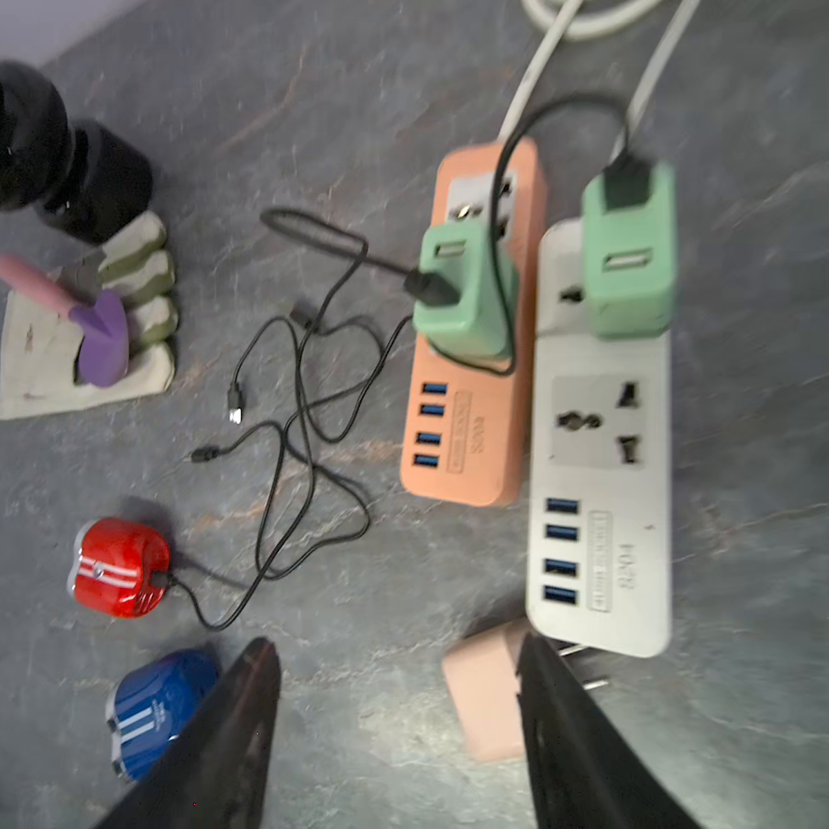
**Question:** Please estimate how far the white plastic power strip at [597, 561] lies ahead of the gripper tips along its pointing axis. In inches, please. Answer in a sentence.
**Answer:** Projected onto the approach axis, the distance from the fingertips to the white plastic power strip at [597, 561] comes to 2.8 in.

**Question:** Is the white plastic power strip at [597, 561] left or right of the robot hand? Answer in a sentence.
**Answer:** To bring the tool in line with the white plastic power strip at [597, 561], nudge it right.

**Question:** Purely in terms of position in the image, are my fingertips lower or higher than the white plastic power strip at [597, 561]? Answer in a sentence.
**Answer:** The fingertips are lower in the image.

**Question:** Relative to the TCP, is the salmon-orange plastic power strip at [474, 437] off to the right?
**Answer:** yes

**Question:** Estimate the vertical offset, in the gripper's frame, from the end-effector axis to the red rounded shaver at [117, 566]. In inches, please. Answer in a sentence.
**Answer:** The up/down move of the end effector in its own frame that lines it up with the red rounded shaver at [117, 566] is 5.2 in down.

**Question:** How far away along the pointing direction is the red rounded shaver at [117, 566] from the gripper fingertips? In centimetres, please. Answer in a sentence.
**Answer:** Along the tool axis, the red rounded shaver at [117, 566] sits beyond the tool tip by 15.9 cm.

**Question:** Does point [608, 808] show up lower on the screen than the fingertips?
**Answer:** Yes.

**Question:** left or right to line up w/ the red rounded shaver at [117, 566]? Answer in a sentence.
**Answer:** From the hand's current position, the red rounded shaver at [117, 566] is to the left.

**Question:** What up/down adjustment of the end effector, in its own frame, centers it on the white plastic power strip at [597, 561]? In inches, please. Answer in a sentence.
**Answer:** The TCP, moving up or down in the gripper's frame to center on the white plastic power strip at [597, 561], needs to go 1.6 in down.

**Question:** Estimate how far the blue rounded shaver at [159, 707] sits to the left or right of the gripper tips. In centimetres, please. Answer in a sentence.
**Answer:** Lining my fingers up with the blue rounded shaver at [159, 707] takes a sideways move of 13.3 cm left.

